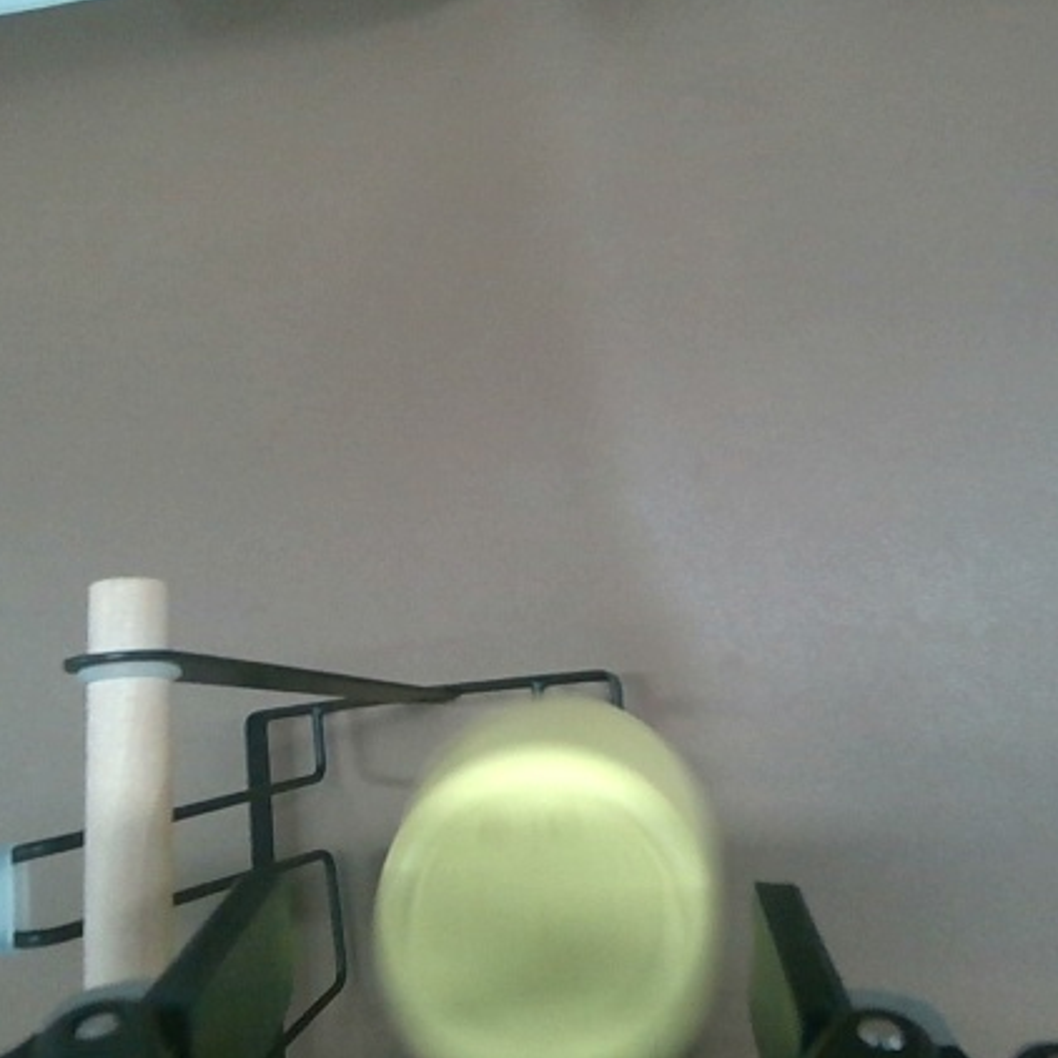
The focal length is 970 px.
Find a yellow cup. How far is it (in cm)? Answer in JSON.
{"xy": [542, 913], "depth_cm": 16.1}
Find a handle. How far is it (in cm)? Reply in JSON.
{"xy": [124, 760], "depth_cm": 16.2}
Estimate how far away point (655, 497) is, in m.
0.337
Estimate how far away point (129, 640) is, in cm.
16.2
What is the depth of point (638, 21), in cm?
37.0
